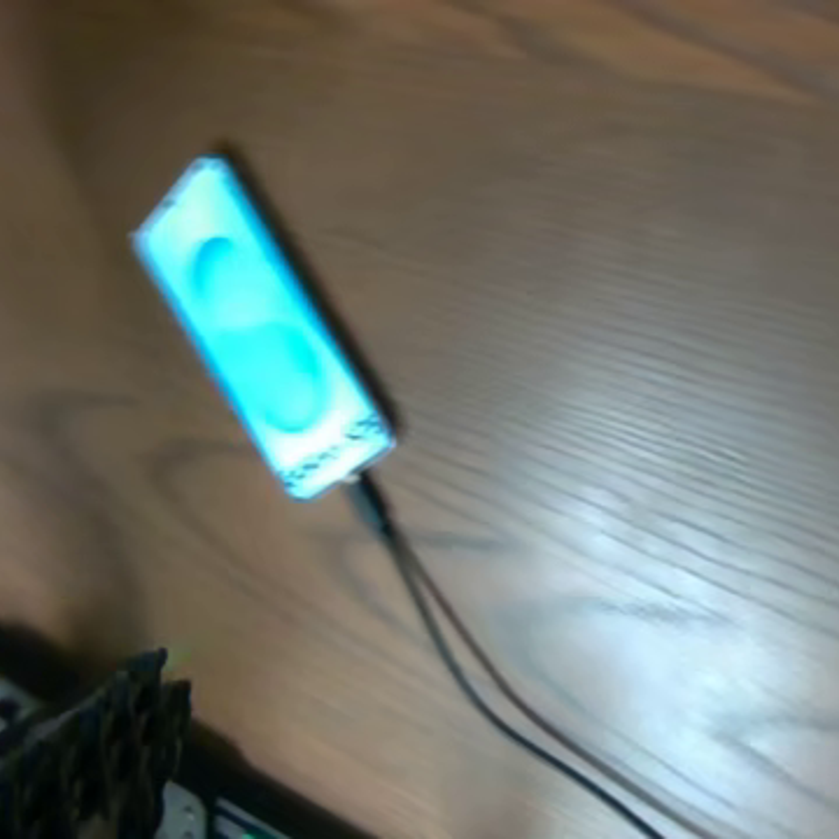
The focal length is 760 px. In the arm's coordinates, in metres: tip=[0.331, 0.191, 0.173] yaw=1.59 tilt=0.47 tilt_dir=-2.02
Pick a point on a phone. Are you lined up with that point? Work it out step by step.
Phone: at (217, 255)
Where the gripper would land: (743, 410)
Gap right in the image ≈ -0.220 m
Gap up in the image ≈ 0.050 m
Image right, in the arm's axes = (cos(yaw), sin(yaw)) = (cos(1.59), sin(1.59)) = (-0.019, 1.000)
Image up, in the arm's axes = (-sin(yaw), cos(yaw)) = (-1.000, -0.019)
Move = gap right · image right + gap up · image up = -0.220 · (-0.019, 1.000) + 0.050 · (-1.000, -0.019) = (-0.046, -0.221) m
Goal = tip + move = (0.331, 0.191) + (-0.046, -0.221) = (0.285, -0.030) m
Length of the move = √((-0.046)² + (-0.221)²) = 0.226 m
Lined up (within 0.02 m)? 0.226 ≥ 0.02, so no
